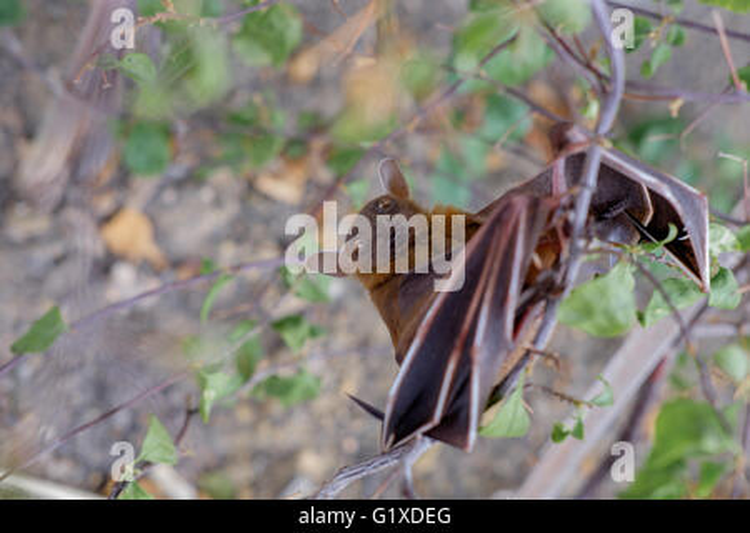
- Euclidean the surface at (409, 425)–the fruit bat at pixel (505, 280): 5.2 centimeters
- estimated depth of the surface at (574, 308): 28.1 centimeters
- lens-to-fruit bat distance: 27.1 centimeters
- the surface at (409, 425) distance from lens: 28.8 centimeters
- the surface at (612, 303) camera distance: 28.4 centimeters
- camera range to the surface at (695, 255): 30.3 centimeters
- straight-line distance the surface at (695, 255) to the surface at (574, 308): 4.9 centimeters
